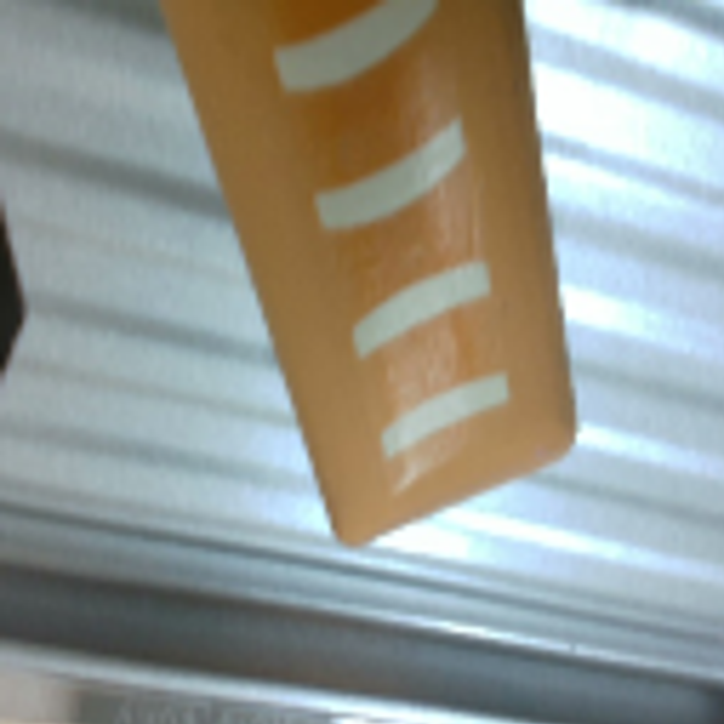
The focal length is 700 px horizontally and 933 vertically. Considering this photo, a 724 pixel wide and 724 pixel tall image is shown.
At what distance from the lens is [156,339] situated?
0.243 meters

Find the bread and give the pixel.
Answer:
[379,242]

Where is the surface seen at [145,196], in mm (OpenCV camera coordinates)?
(-69, -40, 228)

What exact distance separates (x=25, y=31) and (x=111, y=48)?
0.96 inches

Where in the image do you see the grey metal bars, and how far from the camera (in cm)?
(629, 173), 23.6 cm

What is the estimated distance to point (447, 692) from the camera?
0.298 meters

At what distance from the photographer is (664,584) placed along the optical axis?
0.948ft

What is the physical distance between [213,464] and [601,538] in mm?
153

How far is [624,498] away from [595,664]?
0.059 m

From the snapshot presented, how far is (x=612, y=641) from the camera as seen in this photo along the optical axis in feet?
0.968

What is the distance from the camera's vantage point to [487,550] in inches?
10.91

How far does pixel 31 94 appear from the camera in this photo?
0.216 m

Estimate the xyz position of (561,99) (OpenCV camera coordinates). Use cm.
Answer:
(6.4, -6.3, 22.7)

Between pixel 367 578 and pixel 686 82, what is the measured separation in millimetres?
174

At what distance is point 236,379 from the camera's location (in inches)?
9.81

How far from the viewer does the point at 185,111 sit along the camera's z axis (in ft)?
0.723
